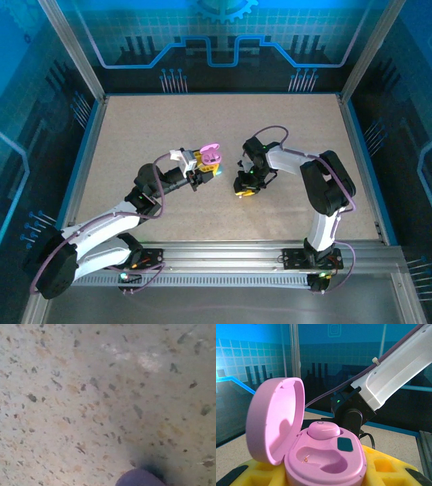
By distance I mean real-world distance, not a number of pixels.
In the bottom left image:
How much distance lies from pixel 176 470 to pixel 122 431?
20mm

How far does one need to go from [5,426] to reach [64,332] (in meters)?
0.06

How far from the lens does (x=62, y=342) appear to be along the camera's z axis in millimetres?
90

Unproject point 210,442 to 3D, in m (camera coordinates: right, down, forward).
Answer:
(0.026, 0.010, 0.079)

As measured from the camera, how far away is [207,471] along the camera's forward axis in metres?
0.08

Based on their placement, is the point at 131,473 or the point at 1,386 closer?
the point at 131,473

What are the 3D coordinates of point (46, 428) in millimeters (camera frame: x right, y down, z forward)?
(-22, 9, 116)

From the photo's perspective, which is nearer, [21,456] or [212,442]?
[212,442]

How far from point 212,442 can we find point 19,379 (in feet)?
0.22

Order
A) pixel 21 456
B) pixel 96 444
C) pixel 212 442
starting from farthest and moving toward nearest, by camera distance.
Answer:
pixel 21 456, pixel 96 444, pixel 212 442

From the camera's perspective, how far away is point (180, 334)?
0.07 meters

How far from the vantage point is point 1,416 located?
12.9 centimetres

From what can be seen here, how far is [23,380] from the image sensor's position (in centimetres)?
10.9

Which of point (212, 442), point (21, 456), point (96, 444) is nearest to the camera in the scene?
point (212, 442)

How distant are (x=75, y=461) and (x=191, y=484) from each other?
1.76 inches

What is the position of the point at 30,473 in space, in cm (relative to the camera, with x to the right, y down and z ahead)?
(-3.4, 3.0, 14.0)

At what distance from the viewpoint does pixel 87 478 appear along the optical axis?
4.63 inches

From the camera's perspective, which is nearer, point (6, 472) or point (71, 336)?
point (71, 336)

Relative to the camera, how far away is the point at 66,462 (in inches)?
4.73

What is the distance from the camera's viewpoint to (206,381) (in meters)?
0.07

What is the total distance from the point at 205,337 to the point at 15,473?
11.4 centimetres

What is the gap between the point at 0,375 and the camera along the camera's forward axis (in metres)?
0.12

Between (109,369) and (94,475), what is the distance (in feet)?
0.15
